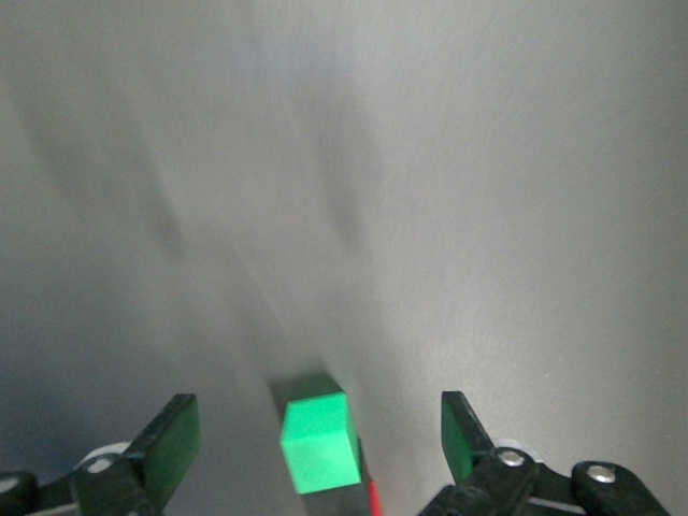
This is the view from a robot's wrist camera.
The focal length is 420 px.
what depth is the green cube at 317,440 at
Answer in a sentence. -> The green cube at 317,440 sits 20.6 cm from the camera.
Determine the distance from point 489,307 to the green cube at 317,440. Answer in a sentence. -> The Euclidean distance from point 489,307 to the green cube at 317,440 measures 11.9 cm.
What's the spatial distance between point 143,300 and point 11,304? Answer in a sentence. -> Point 11,304 lies at a distance from point 143,300 of about 7.6 cm.
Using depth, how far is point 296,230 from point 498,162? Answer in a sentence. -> The vector from point 296,230 to point 498,162 has a length of 11.1 cm.
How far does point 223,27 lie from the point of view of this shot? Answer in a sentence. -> The z-distance from the camera to point 223,27 is 19.5 cm.
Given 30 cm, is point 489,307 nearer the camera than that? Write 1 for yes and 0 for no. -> 1
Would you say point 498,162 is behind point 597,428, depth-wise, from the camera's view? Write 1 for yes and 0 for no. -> 0
